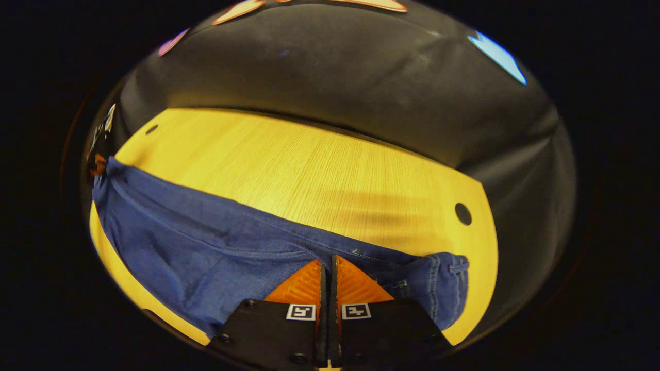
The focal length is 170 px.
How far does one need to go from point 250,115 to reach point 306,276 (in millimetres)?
359

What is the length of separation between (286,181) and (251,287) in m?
0.156

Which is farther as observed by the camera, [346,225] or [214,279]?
[346,225]

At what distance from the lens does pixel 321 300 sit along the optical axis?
0.072 m

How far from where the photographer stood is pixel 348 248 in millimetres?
156

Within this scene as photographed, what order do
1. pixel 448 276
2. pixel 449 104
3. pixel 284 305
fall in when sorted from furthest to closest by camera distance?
pixel 449 104, pixel 448 276, pixel 284 305

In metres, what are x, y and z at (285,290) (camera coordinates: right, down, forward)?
(-0.027, 0.071, 0.082)

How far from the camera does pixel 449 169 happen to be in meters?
0.323

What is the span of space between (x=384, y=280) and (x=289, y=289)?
0.098 m

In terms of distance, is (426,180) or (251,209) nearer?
(251,209)

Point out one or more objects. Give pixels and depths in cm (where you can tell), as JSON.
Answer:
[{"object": "jeans", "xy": [206, 247], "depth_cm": 12.4}, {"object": "waist", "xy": [448, 283]}, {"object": "black cloth wall", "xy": [335, 67], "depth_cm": 19.0}]

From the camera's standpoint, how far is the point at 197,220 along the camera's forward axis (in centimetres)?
14.1

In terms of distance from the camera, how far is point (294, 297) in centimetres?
7.4

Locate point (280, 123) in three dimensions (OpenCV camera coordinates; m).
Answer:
(-0.098, -0.150, 0.292)

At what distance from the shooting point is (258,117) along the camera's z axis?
0.297 meters

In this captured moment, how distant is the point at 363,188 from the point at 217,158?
23.6 centimetres

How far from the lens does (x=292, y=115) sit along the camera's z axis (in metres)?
0.298

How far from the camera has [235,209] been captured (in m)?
0.161
